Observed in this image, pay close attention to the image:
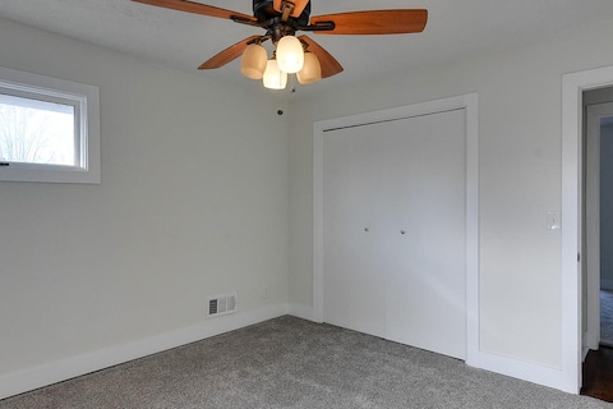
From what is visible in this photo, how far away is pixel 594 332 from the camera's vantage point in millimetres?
3449

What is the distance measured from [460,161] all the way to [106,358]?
3129 millimetres

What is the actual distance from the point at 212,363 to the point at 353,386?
1.10m

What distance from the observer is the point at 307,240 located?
13.9 feet

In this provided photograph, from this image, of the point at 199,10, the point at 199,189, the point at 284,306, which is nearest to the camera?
the point at 199,10

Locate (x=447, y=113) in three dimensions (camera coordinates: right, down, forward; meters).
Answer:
(1.15, -0.75, 3.22)

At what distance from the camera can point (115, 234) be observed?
9.98 feet

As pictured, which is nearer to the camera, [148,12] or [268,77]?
[268,77]

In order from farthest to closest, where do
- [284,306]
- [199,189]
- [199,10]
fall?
1. [284,306]
2. [199,189]
3. [199,10]

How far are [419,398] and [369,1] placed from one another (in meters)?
2.41

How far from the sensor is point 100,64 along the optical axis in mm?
2935

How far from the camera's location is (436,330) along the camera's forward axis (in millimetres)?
3302

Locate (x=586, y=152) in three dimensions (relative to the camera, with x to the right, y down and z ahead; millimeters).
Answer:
(2407, -444, 3395)

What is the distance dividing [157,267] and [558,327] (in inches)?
119

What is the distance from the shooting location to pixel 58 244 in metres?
2.74

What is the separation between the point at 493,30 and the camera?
2.59 m

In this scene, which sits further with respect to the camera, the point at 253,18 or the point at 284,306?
the point at 284,306

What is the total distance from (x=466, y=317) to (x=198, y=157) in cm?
263

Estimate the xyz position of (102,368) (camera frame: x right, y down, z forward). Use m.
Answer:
(-1.52, 1.22, 2.94)

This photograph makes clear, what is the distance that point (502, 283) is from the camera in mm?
2924

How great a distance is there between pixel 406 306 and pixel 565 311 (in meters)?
1.21

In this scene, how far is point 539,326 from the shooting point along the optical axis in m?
2.76

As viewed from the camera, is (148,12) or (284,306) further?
(284,306)
